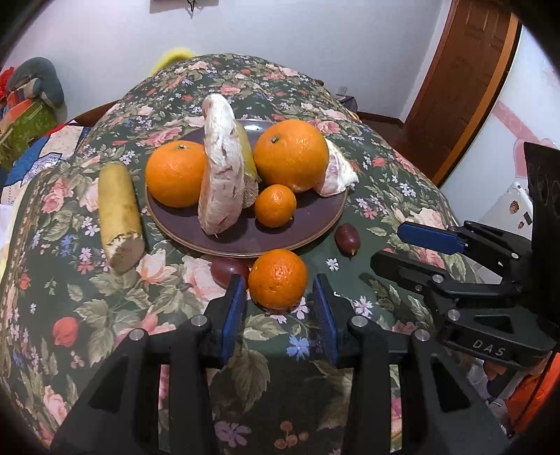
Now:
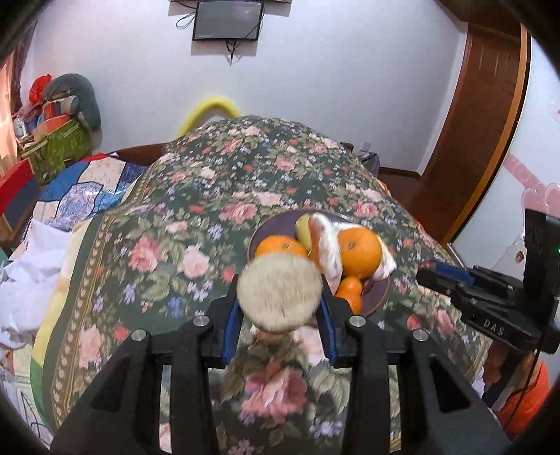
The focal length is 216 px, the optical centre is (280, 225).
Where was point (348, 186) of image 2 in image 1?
[304, 105]
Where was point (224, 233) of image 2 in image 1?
[135, 158]
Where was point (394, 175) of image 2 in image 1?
[373, 120]
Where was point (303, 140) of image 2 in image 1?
[257, 69]
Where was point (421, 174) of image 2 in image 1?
[403, 121]
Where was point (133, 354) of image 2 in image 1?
on the gripper
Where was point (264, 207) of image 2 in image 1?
[191, 127]
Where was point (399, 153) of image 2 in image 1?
[379, 99]
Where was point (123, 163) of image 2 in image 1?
[81, 128]
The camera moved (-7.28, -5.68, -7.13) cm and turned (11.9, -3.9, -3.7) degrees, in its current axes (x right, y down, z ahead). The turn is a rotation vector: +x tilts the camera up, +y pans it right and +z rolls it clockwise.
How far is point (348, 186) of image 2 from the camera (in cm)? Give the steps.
Same point in image 1: (304, 105)
Lens distortion: too large to triangulate
Depth ≈ 47.5 cm
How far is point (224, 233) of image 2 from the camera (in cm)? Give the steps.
Same point in image 1: (135, 158)
Lens distortion: too large to triangulate
Depth ≈ 29.9 cm
